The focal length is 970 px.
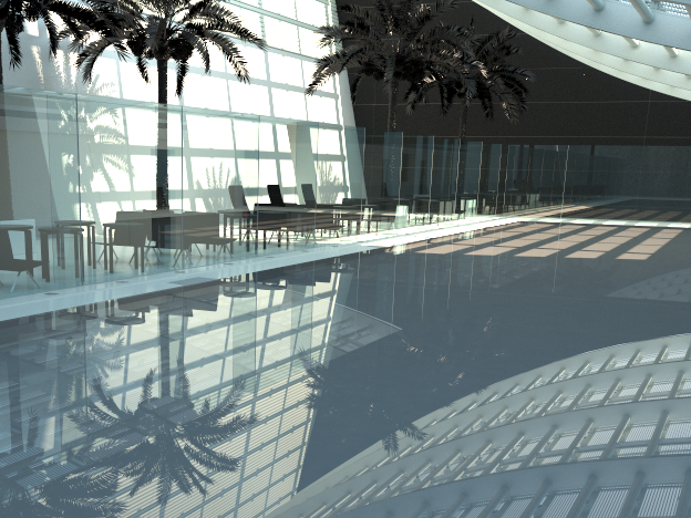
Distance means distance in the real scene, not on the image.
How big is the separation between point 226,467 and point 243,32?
745 inches

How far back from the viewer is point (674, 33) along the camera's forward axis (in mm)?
19790

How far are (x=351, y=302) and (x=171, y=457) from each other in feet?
25.0

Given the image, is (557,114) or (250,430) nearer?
(250,430)

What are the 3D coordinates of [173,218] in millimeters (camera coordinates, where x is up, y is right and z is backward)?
(667, -2861, -16284)

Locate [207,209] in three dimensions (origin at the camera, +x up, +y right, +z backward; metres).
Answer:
(0.86, -2.43, -17.36)

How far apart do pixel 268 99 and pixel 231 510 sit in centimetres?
3057

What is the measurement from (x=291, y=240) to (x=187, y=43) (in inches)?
234

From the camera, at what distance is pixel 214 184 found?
1753 centimetres

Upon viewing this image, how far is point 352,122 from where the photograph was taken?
138ft

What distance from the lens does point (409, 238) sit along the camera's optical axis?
26.1 meters

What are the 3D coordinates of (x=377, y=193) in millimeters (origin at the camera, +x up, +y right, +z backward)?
(1606, 773, -25438)

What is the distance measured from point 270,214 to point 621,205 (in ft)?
68.7

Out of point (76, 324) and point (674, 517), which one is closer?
point (674, 517)

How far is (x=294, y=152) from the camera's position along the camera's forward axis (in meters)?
20.6

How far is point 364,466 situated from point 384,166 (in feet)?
66.5

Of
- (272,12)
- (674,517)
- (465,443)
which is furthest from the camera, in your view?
(272,12)

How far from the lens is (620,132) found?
38412 millimetres

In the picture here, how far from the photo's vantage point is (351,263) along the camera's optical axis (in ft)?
62.0

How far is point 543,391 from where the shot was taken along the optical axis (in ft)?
27.0

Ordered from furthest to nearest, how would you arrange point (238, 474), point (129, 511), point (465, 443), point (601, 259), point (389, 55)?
point (389, 55)
point (601, 259)
point (465, 443)
point (238, 474)
point (129, 511)

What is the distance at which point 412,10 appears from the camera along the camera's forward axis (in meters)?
29.0

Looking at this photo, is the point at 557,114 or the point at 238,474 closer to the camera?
the point at 238,474
